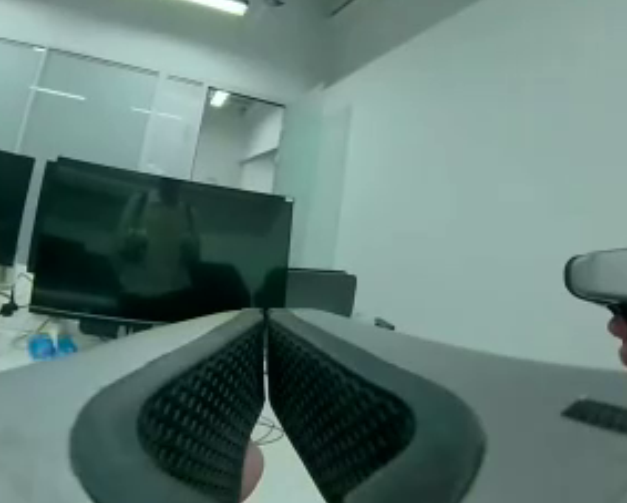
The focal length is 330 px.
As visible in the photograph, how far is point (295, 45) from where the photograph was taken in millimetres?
3175

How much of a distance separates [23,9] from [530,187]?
13.765 ft

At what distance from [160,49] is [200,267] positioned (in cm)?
288.6

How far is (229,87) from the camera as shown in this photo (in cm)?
295.1

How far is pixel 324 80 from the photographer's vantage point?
3.40 metres

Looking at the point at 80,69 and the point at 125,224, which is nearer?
the point at 125,224

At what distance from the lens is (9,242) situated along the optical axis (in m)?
0.80

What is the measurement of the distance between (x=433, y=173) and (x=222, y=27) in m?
2.58

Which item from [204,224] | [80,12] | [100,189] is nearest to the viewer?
[100,189]

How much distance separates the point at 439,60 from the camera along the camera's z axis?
6.053 ft

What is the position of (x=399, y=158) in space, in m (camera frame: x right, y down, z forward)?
(0.581, -0.589, 2.147)

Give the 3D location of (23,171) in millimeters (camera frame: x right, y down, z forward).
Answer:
(-891, -190, 787)

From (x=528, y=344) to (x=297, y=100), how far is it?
277.2cm

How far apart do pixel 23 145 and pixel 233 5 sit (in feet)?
7.52

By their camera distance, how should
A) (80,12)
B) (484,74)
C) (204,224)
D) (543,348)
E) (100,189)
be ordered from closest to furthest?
1. (100,189)
2. (204,224)
3. (543,348)
4. (484,74)
5. (80,12)

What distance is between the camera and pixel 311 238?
9.170 feet

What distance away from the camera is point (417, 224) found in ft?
6.54

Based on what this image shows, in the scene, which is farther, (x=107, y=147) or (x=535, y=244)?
(x=107, y=147)

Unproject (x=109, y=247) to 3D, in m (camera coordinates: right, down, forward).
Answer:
(-0.446, 0.011, 0.671)

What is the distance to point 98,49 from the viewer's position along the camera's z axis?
7.576 ft

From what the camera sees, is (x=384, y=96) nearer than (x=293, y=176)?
Yes

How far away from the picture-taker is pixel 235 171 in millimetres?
3433

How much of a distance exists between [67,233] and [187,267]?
0.28m
